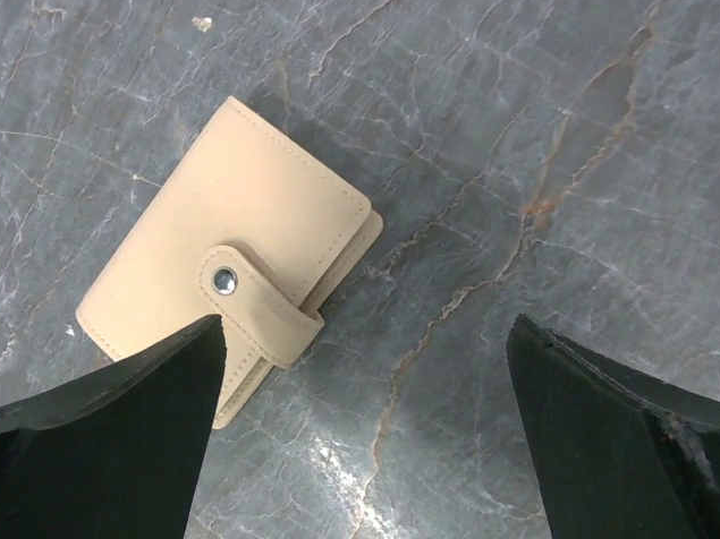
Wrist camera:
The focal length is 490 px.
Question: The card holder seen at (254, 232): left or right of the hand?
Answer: Left.

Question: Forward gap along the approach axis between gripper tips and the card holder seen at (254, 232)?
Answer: 37 mm.

